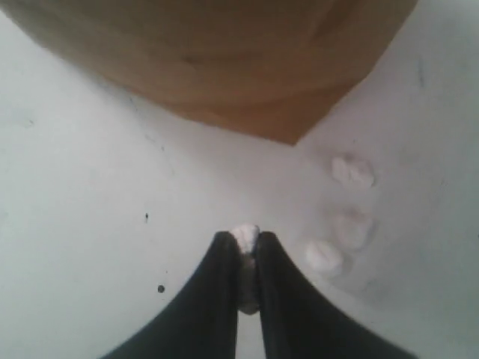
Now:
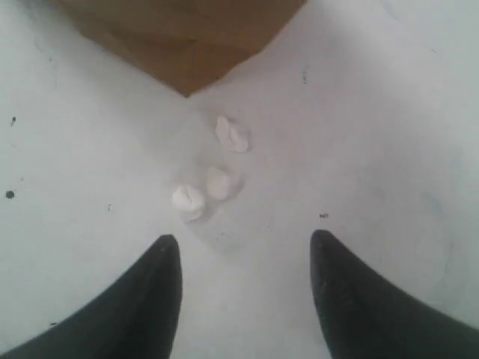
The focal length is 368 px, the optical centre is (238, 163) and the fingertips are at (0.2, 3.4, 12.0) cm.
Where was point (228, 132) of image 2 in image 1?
[347, 172]
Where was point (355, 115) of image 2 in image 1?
out of view
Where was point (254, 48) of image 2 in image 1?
[357, 78]
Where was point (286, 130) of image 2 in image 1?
[413, 150]
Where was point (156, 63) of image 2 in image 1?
[256, 125]
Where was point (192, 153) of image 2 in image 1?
[313, 203]
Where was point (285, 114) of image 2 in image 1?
[408, 132]
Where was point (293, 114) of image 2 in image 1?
[418, 130]
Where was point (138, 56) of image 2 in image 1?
[237, 124]
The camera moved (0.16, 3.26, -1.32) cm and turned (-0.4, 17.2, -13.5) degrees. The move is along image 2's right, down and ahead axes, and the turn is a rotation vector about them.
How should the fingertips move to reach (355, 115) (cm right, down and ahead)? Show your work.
In image 1: out of view, so can't triangulate
Depth ≈ 30.0 cm
Right of the camera = (x - centre x) · depth / focal length = (355 - 238) · 30.0 / 368 = 9.5 cm
Down from the camera = (y - centre y) · depth / focal length = (115 - 163) · 30.0 / 368 = -3.9 cm
From the fingertips = (right, down, depth) - fingertips = (9.5, -3.9, 30.0) - (0.2, 3.4, 12.0) = (9.3, -7.3, 18.0) cm
Would the fingertips close on that exact spot? no
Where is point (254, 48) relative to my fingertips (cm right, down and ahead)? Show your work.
In image 1: (357, 78)
Lens distortion: small
Without the rotation = (357, 78) rotated by (0.4, -17.2, 13.5) degrees = (259, 96)
Parallax in y = 96 - 48 = 48 px
Pixels from centre = 96 - 163 = -67 px
Depth = (focal length · move down - pixels from centre · move ahead) / parallax = (368 · 3.26 - (-67) · (-1.32)) / 48 = (1199.68 - 88.44) / 48 = 1111.24 / 48 = 23.2 cm
Right of the camera = (x - centre x) · depth / focal length = (254 - 238) · 23.2 / 368 = 1.0 cm
Down from the camera = (y - centre y) · depth / focal length = (48 - 163) · 23.2 / 368 = -7.2 cm
From the fingertips = (right, down, depth) - fingertips = (1.0, -7.2, 23.2) - (0.2, 3.4, 12.0) = (0.8, -10.6, 11.2) cm
Would the fingertips close on that exact spot? no
